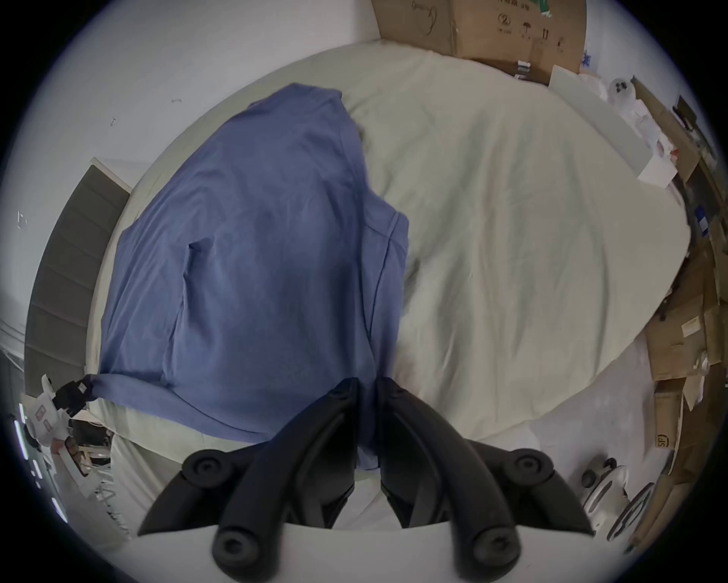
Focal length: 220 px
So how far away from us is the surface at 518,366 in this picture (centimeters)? 10.7
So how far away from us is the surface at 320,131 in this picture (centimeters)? 19.4
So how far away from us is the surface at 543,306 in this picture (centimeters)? 11.1
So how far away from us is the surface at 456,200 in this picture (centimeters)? 14.4
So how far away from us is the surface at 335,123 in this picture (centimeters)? 19.4
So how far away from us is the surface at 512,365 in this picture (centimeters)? 10.8
